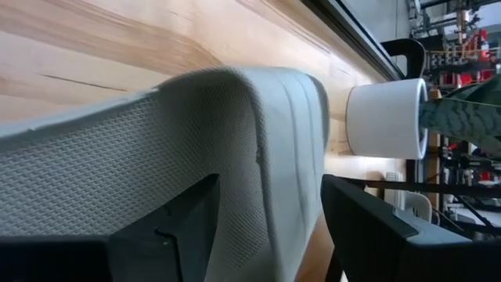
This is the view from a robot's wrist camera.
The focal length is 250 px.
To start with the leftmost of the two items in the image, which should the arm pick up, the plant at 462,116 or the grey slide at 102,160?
the grey slide

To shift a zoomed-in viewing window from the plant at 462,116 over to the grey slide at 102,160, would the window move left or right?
left

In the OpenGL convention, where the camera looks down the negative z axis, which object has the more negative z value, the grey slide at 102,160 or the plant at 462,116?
the plant

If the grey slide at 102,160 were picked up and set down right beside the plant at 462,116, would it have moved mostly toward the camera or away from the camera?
away from the camera

